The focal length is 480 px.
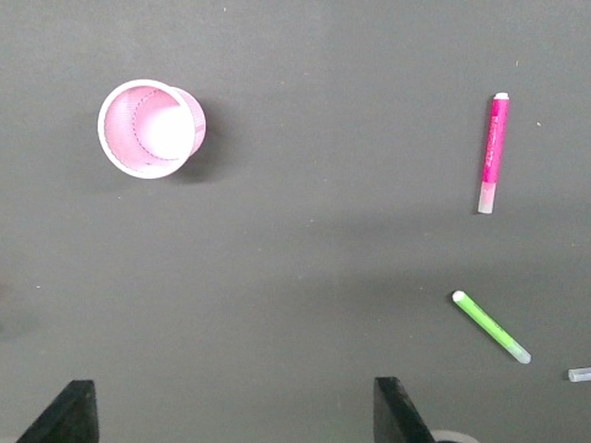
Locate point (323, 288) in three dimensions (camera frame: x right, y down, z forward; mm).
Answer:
(34, 81, 581)

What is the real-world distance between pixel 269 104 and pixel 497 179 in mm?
273

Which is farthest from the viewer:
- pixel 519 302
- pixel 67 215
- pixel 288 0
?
pixel 519 302

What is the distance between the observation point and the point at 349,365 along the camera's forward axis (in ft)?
1.994

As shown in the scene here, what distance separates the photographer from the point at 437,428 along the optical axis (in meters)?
0.637

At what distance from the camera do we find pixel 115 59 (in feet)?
1.660

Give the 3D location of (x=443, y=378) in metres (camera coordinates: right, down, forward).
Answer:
(0.191, 0.203, 0.619)

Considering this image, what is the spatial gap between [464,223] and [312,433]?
1.109ft

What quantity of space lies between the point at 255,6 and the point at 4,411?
603 mm

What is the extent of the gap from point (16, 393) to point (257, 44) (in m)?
0.538

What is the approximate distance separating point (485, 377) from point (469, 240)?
189 mm

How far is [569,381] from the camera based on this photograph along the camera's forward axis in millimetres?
628

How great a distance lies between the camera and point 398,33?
0.515 m

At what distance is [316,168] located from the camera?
545 mm

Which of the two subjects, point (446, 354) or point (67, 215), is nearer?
point (67, 215)

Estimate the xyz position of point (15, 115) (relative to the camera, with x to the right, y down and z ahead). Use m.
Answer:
(-0.315, -0.119, 0.514)

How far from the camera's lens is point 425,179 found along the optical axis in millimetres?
555

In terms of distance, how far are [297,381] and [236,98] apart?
1.181 feet

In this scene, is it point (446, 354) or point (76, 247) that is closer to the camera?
point (76, 247)

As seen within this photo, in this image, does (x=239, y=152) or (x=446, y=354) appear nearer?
(x=239, y=152)

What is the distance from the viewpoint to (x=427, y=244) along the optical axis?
57.4cm

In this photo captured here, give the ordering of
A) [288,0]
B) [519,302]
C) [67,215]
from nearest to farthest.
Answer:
[288,0], [67,215], [519,302]

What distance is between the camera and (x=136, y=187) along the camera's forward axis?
54.1 centimetres
